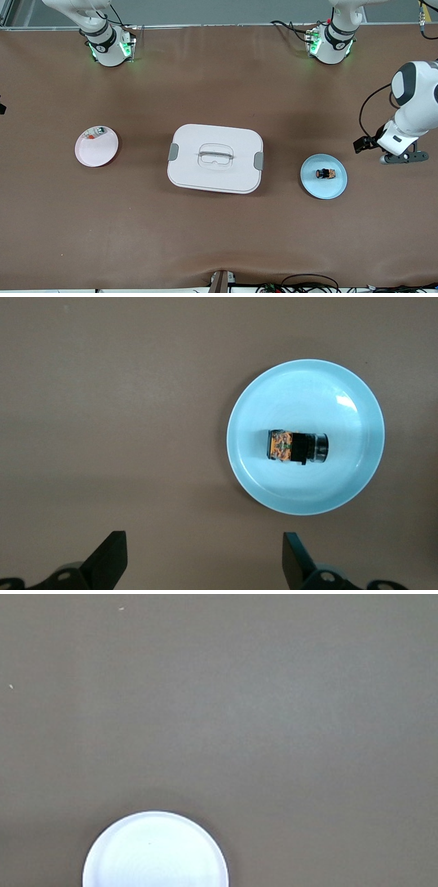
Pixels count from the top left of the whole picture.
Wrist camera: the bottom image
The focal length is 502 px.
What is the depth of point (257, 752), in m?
0.626
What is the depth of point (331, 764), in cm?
62.5
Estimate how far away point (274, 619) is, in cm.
60.8
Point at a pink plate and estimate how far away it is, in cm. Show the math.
Pixel: (142, 865)
Endpoints: (83, 883), (228, 883)
Apparent size = 228 − 83 = 145 px
True size ≈ 18.3 cm
Distance = focal length × true size / apparent size = 502 × 18.3 / 145 = 63.4 cm
